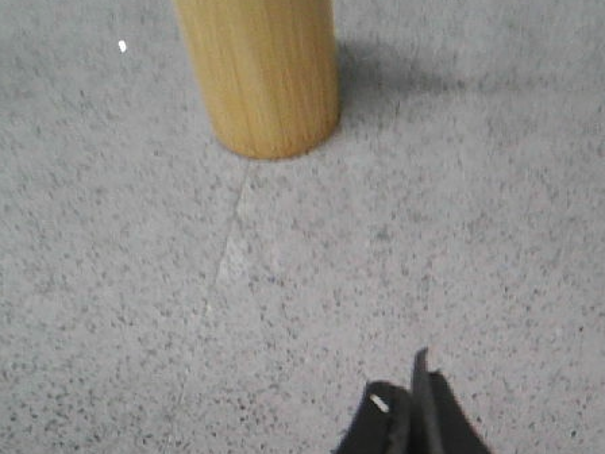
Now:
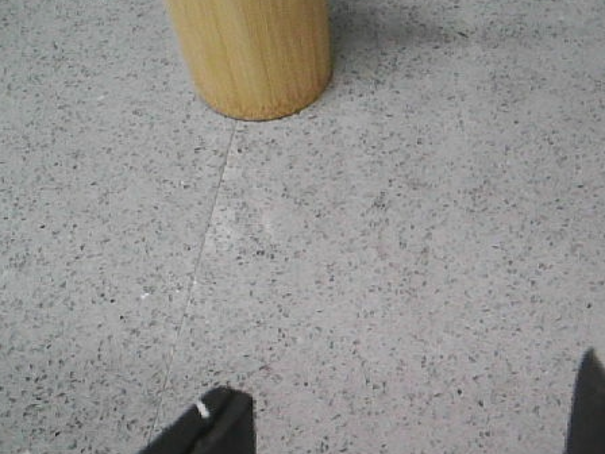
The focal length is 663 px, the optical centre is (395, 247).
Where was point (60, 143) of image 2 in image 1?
[84, 181]
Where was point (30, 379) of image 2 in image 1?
[51, 396]
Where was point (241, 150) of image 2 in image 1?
[254, 187]
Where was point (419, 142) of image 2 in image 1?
[420, 179]
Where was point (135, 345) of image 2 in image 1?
[152, 364]
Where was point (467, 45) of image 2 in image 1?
[465, 93]
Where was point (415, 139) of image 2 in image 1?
[416, 177]
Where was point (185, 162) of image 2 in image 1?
[202, 198]
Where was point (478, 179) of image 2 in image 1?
[476, 212]
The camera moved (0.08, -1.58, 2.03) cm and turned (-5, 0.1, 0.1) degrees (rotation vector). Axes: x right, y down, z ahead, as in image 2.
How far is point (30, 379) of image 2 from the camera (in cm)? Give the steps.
In image 1: (51, 396)
Lens distortion: small
Corrected for the turn = (51, 396) rotated by (5, -0.1, -0.1) degrees = (55, 337)
Disparity in y = 337 - 379 = -42 px
Pixels from centre = 337 - 247 = 90 px
Depth = (focal length · move down - pixels from centre · move ahead) / disparity = (663 · (-1.58) - 90 · 2.03) / (-42) = (-1047.54 - 182.7) / (-42) = -1230.24 / (-42) = 29.3 cm
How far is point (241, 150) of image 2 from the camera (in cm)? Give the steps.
In image 1: (254, 187)
Lens distortion: small
Corrected for the turn = (254, 187) rotated by (5, -0.1, -0.1) degrees = (251, 128)
Disparity in y = 128 - 150 = -22 px
Pixels from centre = 128 - 247 = -119 px
Depth = (focal length · move down - pixels from centre · move ahead) / disparity = (663 · (-1.58) - (-119) · 2.03) / (-22) = (-1047.54 - (-241.57)) / (-22) = -805.97 / (-22) = 36.6 cm
